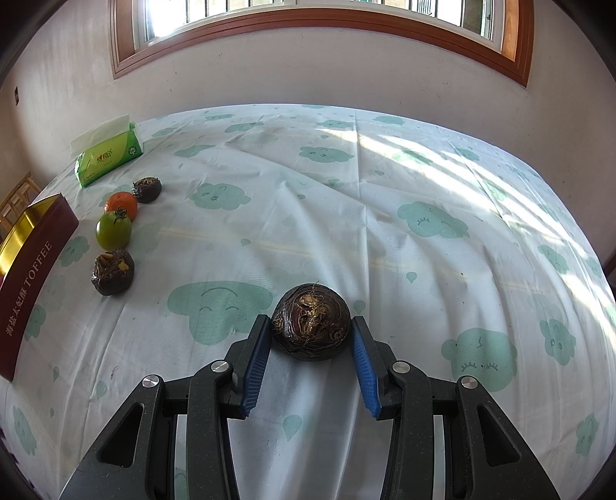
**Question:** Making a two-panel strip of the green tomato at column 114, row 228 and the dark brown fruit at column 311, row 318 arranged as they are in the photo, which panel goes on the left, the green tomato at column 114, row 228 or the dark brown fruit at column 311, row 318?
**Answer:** the green tomato

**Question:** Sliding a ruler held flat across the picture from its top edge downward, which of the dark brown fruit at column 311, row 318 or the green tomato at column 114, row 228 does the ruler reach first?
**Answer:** the green tomato

